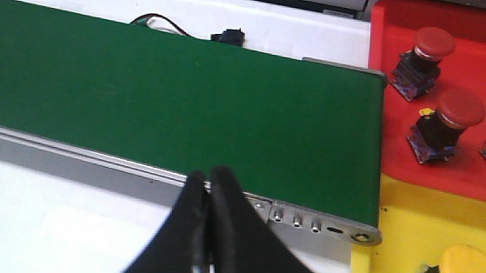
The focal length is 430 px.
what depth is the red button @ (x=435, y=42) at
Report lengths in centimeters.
41.3cm.
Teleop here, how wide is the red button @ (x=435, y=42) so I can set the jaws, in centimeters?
Maybe 3.5cm.
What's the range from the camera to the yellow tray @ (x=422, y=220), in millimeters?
The camera is 378mm from the yellow tray @ (x=422, y=220).
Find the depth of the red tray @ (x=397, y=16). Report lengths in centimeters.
The depth is 52.7cm.
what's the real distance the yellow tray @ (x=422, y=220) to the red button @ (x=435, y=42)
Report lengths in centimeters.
It comes to 16.6cm.
